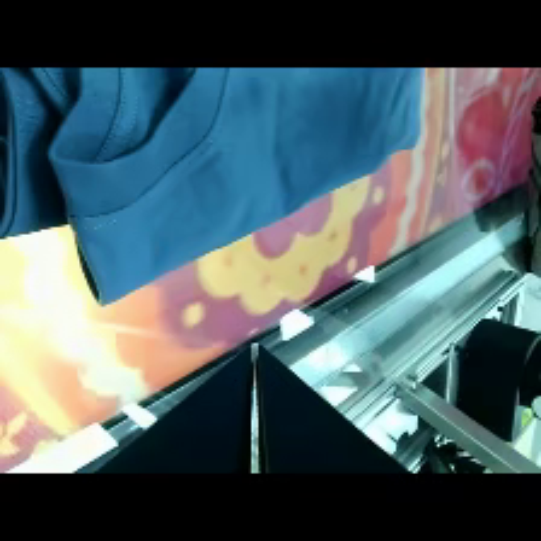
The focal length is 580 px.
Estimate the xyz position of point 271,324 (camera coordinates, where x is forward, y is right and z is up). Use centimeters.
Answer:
(45.0, 1.5, -3.5)

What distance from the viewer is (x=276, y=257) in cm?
42.8

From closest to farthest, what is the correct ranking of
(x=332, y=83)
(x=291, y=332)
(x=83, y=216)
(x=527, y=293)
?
(x=83, y=216) < (x=332, y=83) < (x=291, y=332) < (x=527, y=293)

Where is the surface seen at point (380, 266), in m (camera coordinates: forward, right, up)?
(0.561, 0.124, 0.013)

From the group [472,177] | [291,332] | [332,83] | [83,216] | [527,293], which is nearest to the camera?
[83,216]

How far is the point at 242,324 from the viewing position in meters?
0.422

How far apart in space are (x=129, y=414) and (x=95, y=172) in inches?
7.16

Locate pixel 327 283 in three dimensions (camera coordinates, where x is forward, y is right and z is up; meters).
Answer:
(0.494, 0.064, -0.003)

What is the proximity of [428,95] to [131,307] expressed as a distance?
34.4cm

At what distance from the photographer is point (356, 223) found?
1.633 ft

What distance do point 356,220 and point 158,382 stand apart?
0.742ft

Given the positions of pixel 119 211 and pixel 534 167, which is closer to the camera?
pixel 119 211

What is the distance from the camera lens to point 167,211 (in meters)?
0.269

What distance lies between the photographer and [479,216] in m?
0.698

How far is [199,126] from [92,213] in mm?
68

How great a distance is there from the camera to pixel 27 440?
0.311 m

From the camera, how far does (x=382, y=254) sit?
554 mm

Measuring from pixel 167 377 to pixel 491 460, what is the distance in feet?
0.941

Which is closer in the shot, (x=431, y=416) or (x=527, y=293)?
(x=431, y=416)

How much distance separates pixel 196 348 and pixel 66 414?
99 millimetres

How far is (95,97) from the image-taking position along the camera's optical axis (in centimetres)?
22.8

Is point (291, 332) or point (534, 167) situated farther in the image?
point (534, 167)

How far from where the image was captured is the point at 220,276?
38.9 cm
